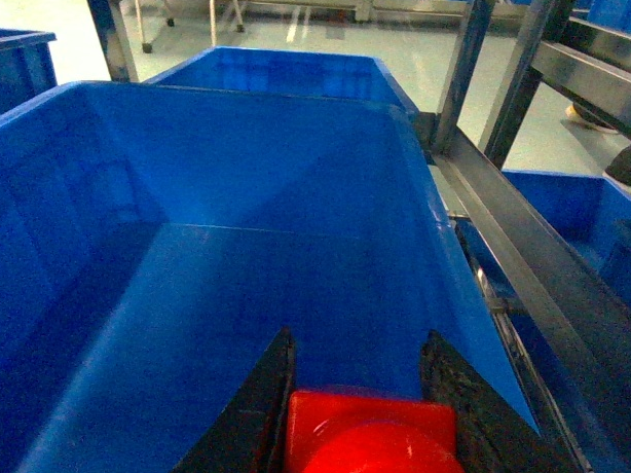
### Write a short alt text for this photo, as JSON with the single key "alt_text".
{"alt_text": "A gripper with a red object at its tip over an open blue bin, with more blue bins and metal rails around it."}

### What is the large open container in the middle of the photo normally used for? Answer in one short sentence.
It is normally used for storing or carrying items.

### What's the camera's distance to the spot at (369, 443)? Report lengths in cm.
Approximately 6.5cm.

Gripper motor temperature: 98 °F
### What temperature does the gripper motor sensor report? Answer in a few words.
98 °F

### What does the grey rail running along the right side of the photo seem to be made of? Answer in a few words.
Metal

